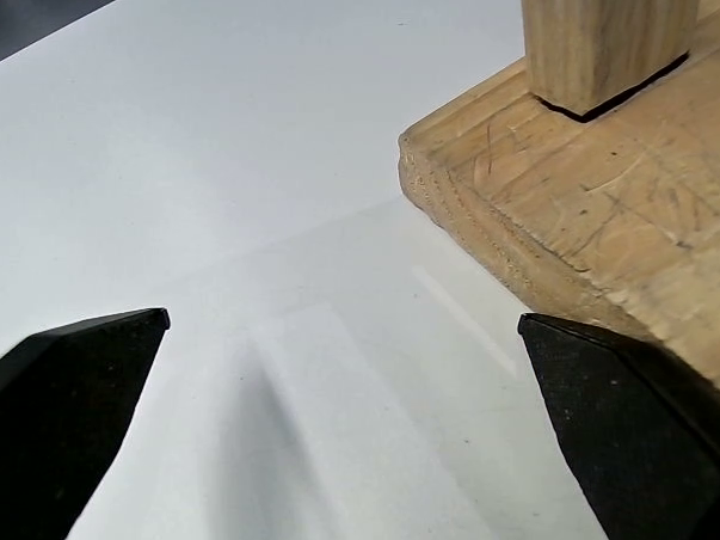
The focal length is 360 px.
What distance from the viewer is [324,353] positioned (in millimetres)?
116

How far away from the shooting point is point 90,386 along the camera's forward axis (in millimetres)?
68

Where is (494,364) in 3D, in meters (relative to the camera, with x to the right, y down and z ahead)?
(0.039, 0.028, 0.104)

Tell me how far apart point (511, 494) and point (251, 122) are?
188 millimetres

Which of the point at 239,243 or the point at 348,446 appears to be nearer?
the point at 348,446

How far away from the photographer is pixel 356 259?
13.2 cm

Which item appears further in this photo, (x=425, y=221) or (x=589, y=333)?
(x=425, y=221)

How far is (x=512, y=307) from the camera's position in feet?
0.365

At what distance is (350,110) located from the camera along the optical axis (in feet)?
0.579

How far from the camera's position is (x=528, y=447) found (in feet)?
0.302

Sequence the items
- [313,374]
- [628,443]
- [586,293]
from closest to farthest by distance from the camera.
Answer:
[628,443], [586,293], [313,374]

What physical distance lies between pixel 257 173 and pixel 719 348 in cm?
16.2

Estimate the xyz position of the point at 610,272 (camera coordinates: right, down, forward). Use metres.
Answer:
(0.056, 0.001, 0.082)

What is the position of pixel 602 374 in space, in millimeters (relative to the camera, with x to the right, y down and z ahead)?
(44, 19, 66)

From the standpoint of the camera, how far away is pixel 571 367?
0.074 meters

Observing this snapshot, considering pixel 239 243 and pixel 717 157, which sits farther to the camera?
pixel 239 243

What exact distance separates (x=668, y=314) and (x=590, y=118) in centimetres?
5.9

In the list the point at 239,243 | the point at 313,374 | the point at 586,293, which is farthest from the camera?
the point at 239,243

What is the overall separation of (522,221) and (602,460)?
0.055 meters

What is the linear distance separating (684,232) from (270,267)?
12.0 centimetres

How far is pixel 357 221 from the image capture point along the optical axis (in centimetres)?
14.2

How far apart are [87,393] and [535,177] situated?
115 mm

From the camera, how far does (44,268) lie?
0.518ft
